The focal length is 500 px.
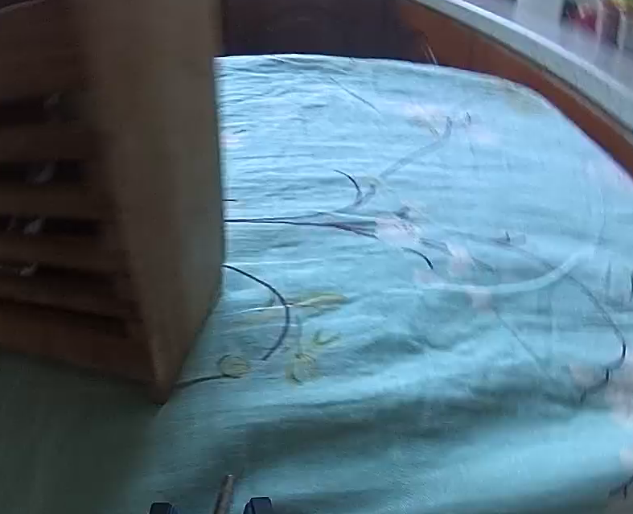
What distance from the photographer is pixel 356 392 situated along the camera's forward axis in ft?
0.490

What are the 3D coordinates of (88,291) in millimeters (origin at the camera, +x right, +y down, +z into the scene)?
(-58, 7, 117)

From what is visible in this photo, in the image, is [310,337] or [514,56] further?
[514,56]

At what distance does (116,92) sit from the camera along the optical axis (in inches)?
3.55

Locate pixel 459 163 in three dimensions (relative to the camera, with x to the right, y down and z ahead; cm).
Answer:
(8.7, -5.9, 28.9)

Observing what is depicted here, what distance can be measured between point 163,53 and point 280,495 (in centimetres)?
11.4

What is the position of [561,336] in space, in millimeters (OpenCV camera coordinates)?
(98, 25, 179)

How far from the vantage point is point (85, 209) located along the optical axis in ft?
0.334

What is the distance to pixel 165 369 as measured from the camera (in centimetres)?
13.7

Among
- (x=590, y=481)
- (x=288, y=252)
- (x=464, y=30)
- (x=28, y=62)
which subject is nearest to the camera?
(x=28, y=62)

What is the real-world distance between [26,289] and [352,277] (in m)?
0.118

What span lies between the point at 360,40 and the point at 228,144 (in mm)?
938

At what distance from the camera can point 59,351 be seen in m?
0.136

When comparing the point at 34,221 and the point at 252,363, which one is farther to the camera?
the point at 252,363

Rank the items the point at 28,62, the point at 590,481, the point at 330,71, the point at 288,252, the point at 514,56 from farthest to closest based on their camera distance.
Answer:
the point at 514,56 > the point at 330,71 > the point at 288,252 > the point at 590,481 > the point at 28,62

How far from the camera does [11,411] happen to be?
0.130m

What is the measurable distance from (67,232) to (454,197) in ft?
0.646

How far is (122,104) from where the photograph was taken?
9.3 cm

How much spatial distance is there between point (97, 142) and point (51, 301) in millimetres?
55

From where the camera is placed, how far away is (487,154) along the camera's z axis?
307mm

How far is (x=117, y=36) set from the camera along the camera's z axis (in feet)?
0.282

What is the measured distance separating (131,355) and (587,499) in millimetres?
145

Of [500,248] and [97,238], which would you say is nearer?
[97,238]
